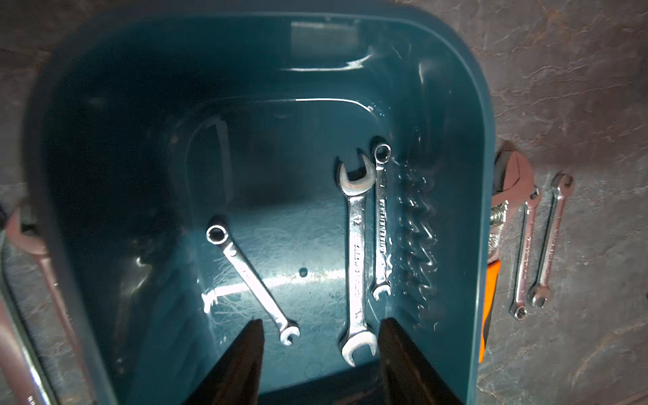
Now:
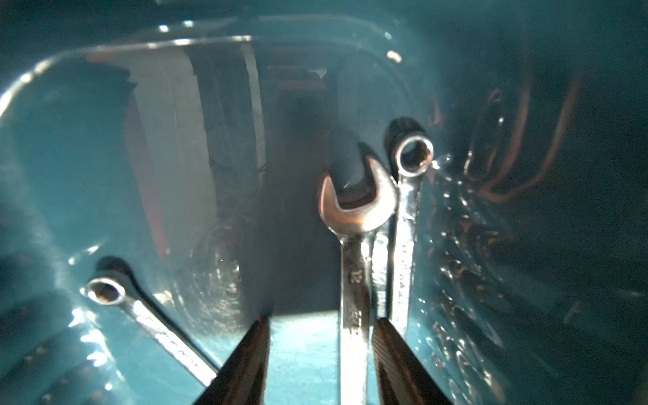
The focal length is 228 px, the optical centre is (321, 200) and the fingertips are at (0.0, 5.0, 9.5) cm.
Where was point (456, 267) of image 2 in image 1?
[407, 208]
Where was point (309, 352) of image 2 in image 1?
[329, 279]
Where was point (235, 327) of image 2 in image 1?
[285, 260]
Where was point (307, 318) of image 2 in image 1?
[329, 254]
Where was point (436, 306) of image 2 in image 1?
[400, 235]
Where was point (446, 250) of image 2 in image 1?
[402, 201]
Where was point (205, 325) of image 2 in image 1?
[266, 259]
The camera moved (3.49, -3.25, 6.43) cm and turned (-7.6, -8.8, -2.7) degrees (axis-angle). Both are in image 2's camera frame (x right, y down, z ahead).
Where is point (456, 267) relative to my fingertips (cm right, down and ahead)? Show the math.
In image 1: (407, 208)
Lens distortion: small
Without the rotation = (407, 208) rotated by (7.6, 8.8, 2.7) degrees = (450, 182)
Shift in y = 182 - 267 = -85 px
Pixels from centre = 182 - 200 = -18 px
Depth = (focal length · move down - pixels from centre · move ahead) / shift = (228 · (-3.25) - (-18) · 6.43) / (-85) = (-741 - (-115.74)) / (-85) = -625.26 / (-85) = 7.4 cm
Right of the camera ≈ 4.4 cm
Down from the camera ≈ 2.0 cm
From the fingertips = (right, down, depth) - fingertips = (4.4, 2.0, 7.4) - (0.0, 5.0, 9.5) = (4.4, -3.0, -2.1) cm
Between the fingers? no
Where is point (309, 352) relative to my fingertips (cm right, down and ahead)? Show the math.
In image 1: (329, 279)
Lens distortion: small
Without the rotation = (329, 279) rotated by (7.6, 8.8, 2.7) degrees = (361, 248)
Shift in y = 248 - 352 = -104 px
Pixels from centre = 248 - 200 = 48 px
Depth = (focal length · move down - pixels from centre · move ahead) / shift = (228 · (-3.25) - 48 · 6.43) / (-104) = (-741 - 308.64) / (-104) = -1049.64 / (-104) = 10.1 cm
Right of the camera ≈ -0.5 cm
Down from the camera ≈ 6.3 cm
From the fingertips = (right, down, depth) - fingertips = (-0.5, 6.3, 10.1) - (0.0, 5.0, 9.5) = (-0.5, 1.3, 0.6) cm
Between the fingers? maybe
